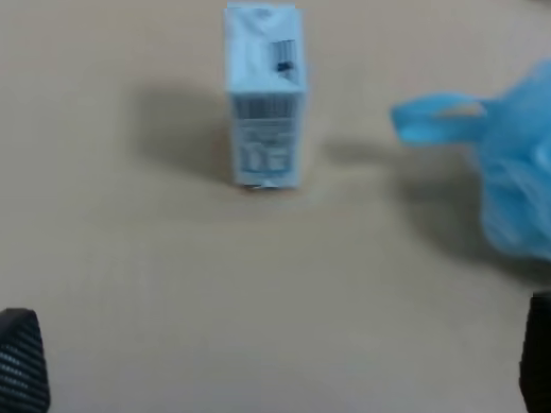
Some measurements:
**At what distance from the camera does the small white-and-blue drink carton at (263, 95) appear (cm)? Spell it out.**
Thirty-four centimetres.

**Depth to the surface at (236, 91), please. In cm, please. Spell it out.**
Thirty-four centimetres.

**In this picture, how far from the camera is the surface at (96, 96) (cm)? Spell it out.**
Forty-six centimetres.

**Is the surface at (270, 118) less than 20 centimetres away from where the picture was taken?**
No.

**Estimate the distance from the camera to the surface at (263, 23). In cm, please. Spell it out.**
Thirty-six centimetres.

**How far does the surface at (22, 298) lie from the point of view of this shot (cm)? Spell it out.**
Thirty-eight centimetres.

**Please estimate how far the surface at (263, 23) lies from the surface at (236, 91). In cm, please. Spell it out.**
Five centimetres.

